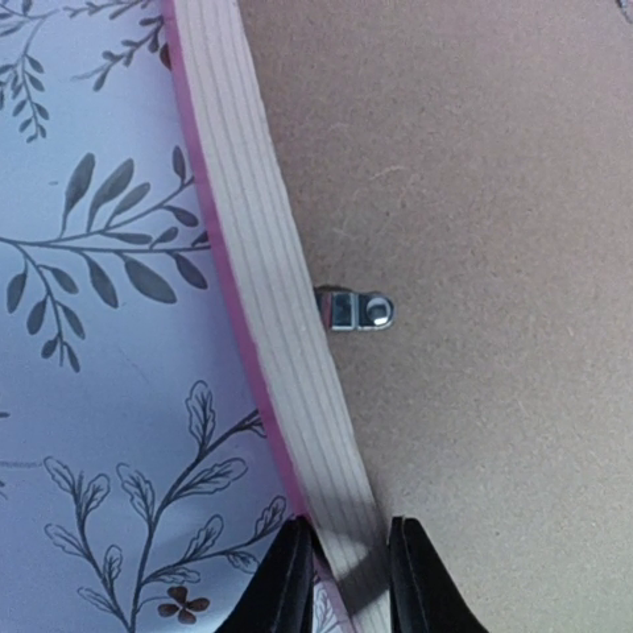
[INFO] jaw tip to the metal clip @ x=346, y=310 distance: 5.2 cm.
